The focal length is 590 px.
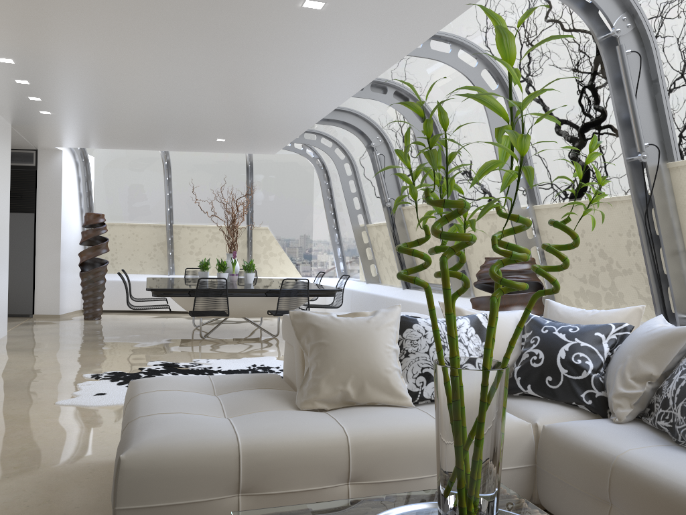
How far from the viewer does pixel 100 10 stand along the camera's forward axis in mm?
4186

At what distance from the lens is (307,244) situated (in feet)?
39.2

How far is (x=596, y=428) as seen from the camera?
2.61m

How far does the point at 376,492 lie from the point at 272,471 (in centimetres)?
47

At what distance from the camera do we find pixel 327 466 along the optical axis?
8.05 ft

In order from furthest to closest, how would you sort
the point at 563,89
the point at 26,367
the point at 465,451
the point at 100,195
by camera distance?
the point at 100,195
the point at 26,367
the point at 563,89
the point at 465,451

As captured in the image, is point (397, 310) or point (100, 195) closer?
point (397, 310)

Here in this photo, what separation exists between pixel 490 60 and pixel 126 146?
21.2 ft

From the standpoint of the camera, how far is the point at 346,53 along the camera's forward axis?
4.96m

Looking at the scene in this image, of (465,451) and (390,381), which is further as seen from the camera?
(390,381)

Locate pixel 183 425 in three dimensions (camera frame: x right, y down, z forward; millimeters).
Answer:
(-671, 705, 2497)

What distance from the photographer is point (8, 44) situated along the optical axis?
16.2 feet

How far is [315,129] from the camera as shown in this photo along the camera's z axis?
9.71 meters

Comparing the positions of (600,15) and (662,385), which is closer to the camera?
(662,385)

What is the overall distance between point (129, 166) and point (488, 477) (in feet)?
35.8

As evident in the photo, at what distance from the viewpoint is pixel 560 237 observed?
18.0 feet

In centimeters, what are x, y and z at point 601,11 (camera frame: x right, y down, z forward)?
(177, -168, 405)

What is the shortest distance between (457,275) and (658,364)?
1556 mm

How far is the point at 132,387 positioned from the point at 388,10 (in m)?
2.94

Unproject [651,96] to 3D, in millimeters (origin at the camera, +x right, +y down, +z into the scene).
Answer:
(2171, -1129, 4181)

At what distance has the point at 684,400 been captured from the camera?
2417 millimetres

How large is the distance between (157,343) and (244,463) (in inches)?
228

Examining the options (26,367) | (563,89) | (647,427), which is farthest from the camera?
(26,367)
